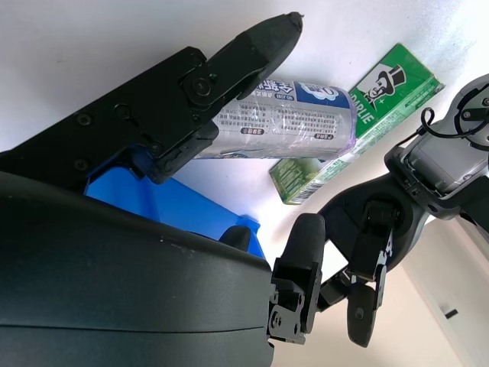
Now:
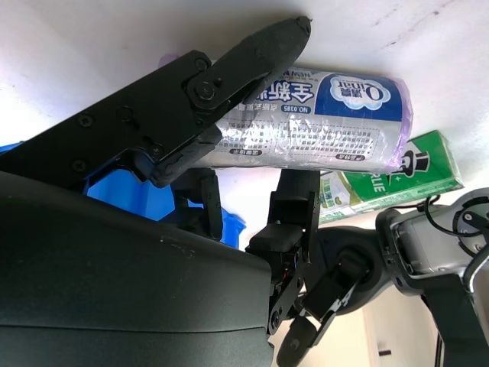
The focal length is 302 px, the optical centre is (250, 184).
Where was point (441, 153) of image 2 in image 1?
[411, 60]
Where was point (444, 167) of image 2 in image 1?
[420, 71]
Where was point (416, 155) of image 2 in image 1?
[389, 73]
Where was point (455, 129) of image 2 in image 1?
[414, 37]
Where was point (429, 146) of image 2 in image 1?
[398, 59]
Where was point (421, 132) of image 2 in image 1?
[385, 51]
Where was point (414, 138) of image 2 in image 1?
[381, 59]
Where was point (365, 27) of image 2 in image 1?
out of view
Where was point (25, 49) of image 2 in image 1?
out of view
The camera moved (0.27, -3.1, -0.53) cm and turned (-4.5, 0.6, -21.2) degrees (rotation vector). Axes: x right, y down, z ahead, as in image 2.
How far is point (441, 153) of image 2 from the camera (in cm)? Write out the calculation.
In image 1: (411, 60)
Lens distortion: small
Without the rotation = (411, 60) rotated by (4.5, -0.6, 21.2) degrees = (450, 101)
Shift in y = 101 - 153 = -52 px
Pixels from centre = 101 - 184 = -83 px
Depth = (focal length × move down - pixels from centre × move ahead) / shift = (302 × (-3.1) - (-83) × (-0.53)) / (-52) = (-936.2 - 43.99) / (-52) = -980.19 / (-52) = 18.8 cm
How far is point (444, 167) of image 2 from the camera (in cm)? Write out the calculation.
In image 1: (420, 71)
Lens distortion: small
Without the rotation = (420, 71) rotated by (4.5, -0.6, 21.2) degrees = (454, 115)
Shift in y = 115 - 167 = -52 px
Pixels from centre = 115 - 184 = -69 px
Depth = (focal length × move down - pixels from centre × move ahead) / shift = (302 × (-3.1) - (-69) × (-0.53)) / (-52) = (-936.2 - 36.57) / (-52) = -972.77 / (-52) = 18.7 cm
